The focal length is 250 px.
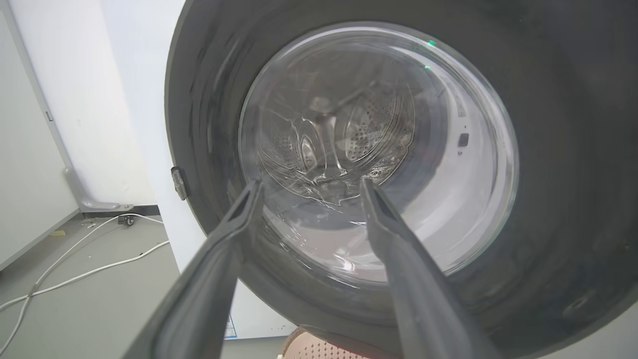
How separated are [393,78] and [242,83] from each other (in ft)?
0.69

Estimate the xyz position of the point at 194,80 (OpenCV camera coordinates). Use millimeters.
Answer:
(-148, -112, 295)

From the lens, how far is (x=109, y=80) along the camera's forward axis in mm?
817

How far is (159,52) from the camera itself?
304 millimetres

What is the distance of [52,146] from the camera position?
34.84 inches

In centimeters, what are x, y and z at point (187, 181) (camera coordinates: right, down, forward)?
(-18.0, 1.2, 34.3)

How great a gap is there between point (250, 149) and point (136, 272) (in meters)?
0.71

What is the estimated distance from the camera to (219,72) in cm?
29.9

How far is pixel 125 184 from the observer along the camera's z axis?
992 millimetres

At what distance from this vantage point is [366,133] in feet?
1.34

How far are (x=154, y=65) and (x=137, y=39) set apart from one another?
0.113ft

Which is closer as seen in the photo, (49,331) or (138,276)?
(49,331)

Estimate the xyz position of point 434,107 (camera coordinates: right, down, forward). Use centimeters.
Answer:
(18.1, -10.0, 37.2)

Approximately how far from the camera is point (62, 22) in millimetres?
729

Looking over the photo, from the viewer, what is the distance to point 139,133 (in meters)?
0.34

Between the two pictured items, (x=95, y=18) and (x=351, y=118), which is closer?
(x=351, y=118)

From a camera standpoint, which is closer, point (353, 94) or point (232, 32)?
point (232, 32)

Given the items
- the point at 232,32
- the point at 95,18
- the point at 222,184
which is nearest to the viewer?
the point at 232,32

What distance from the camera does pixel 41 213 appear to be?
2.738ft

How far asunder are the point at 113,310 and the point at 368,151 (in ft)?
2.63

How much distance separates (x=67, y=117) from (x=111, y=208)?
1.253 ft

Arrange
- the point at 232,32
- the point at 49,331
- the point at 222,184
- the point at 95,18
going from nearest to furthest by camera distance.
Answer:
the point at 232,32, the point at 222,184, the point at 49,331, the point at 95,18

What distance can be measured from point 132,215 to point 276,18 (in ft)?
3.60
